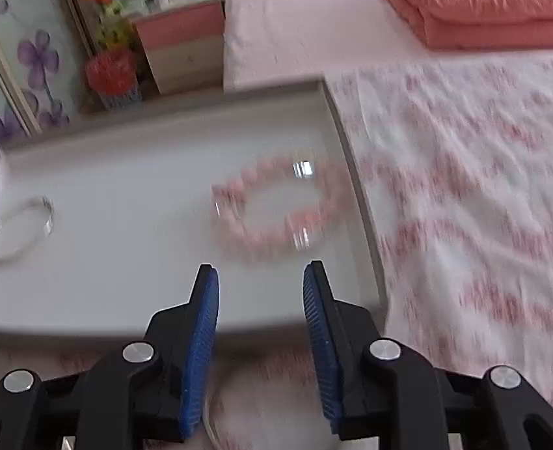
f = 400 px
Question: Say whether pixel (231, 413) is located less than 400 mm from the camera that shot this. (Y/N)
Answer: Y

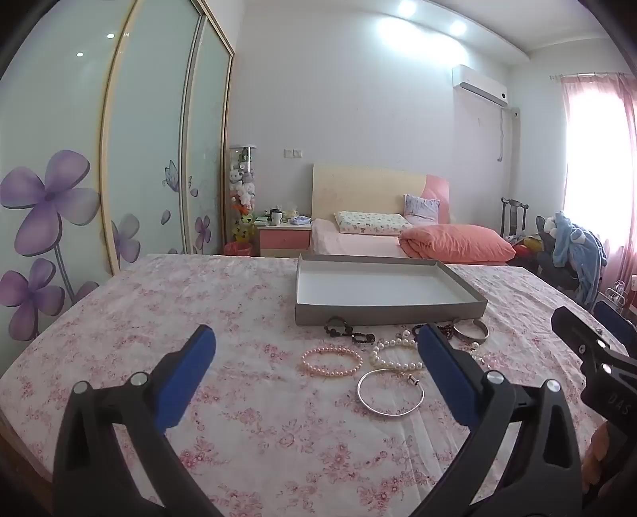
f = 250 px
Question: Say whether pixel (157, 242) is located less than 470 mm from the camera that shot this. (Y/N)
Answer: N

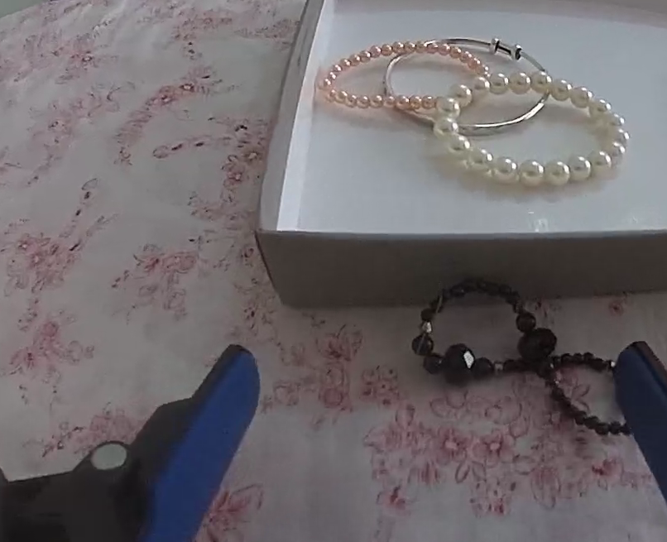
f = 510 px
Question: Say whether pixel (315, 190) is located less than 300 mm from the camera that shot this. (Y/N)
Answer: Y

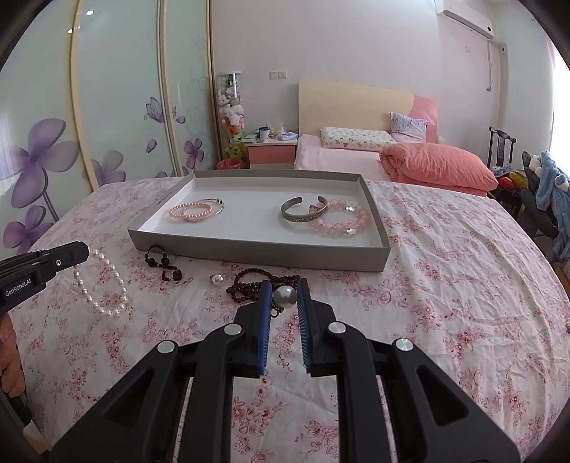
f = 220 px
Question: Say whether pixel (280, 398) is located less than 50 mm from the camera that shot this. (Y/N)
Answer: N

